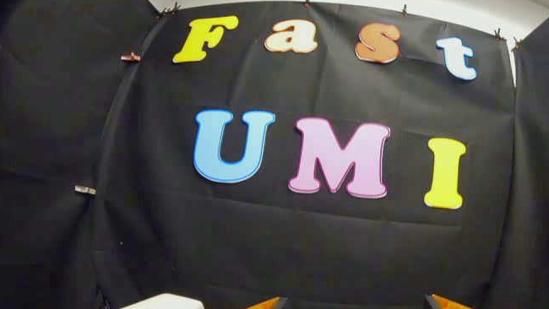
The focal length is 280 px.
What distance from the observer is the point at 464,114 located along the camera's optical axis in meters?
0.946

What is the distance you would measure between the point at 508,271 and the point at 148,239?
145.9 centimetres

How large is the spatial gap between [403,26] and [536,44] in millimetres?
667

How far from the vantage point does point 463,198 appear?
0.851 m

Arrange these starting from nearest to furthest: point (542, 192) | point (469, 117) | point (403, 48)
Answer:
1. point (542, 192)
2. point (469, 117)
3. point (403, 48)

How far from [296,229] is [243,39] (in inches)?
38.58

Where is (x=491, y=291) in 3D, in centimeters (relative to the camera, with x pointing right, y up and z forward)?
(81.4, -62.1, 70.1)

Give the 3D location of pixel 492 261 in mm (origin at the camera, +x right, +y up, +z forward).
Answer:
(836, -483, 759)

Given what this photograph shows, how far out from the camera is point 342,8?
117.7cm

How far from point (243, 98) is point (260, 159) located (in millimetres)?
299

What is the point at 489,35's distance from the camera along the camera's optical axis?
40.84 inches

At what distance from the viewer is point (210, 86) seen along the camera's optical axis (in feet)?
3.747

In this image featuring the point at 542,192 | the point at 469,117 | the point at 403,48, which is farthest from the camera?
the point at 403,48

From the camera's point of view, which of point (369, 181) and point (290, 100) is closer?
point (369, 181)

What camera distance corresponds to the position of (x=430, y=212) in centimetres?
85.9

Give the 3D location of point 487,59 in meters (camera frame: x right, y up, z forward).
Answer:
(0.986, 0.595, 0.995)

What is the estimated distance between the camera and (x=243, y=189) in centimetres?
99.0

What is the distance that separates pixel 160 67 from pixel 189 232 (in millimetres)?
889

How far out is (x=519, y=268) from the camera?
635 mm

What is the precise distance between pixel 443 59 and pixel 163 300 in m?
1.458

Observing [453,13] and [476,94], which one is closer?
[476,94]

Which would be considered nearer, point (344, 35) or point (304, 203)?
point (304, 203)

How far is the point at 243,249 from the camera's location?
930 mm
